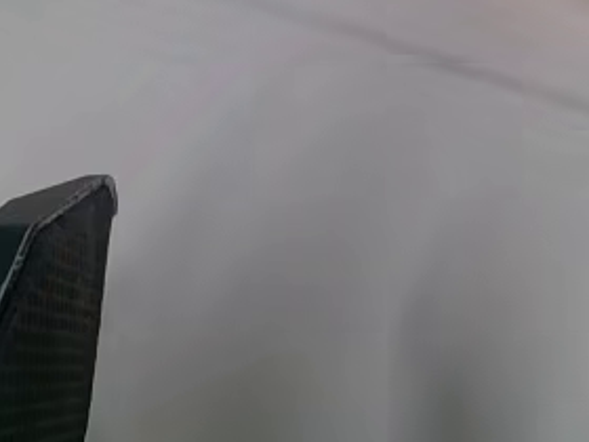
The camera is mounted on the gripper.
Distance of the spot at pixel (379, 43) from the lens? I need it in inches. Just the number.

9

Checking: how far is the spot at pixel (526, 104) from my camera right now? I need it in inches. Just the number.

9

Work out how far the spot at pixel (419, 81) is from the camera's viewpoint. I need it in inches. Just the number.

9

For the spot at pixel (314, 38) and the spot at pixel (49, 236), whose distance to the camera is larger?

spot at pixel (314, 38)

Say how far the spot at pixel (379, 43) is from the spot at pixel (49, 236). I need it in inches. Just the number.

7

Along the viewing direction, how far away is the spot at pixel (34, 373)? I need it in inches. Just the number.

3

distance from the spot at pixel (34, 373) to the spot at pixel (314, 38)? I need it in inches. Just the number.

7

